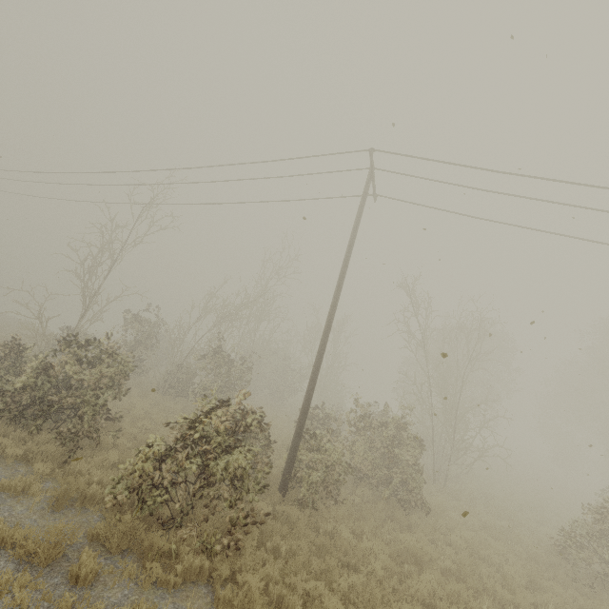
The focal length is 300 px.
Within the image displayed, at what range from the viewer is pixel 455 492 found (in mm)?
15164

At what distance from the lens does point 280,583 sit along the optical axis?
21.0 feet

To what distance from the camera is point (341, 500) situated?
32.2ft

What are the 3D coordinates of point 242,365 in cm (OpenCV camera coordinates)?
(-362, 357, 1770)

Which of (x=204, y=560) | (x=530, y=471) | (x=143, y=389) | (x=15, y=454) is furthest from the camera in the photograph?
(x=530, y=471)

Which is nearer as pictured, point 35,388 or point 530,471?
point 35,388

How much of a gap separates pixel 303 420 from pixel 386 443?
472cm

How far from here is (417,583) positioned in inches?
279

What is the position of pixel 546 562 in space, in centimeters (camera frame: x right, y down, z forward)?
(841, 897, 1058)

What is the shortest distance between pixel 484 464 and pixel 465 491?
13830 mm

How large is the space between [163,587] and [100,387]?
6.07 meters

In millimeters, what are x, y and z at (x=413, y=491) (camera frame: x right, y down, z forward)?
(4006, 6875, 11195)

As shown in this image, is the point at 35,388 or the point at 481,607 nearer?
the point at 481,607

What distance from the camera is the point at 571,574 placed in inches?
385

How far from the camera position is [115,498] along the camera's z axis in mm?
6258

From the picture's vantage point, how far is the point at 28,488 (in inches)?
261

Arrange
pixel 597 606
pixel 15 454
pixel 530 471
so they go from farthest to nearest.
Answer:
pixel 530 471 → pixel 597 606 → pixel 15 454

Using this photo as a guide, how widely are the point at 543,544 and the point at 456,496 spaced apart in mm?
4280

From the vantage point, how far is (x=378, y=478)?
37.8 ft

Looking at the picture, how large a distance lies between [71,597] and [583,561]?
604 inches

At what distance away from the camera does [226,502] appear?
636cm
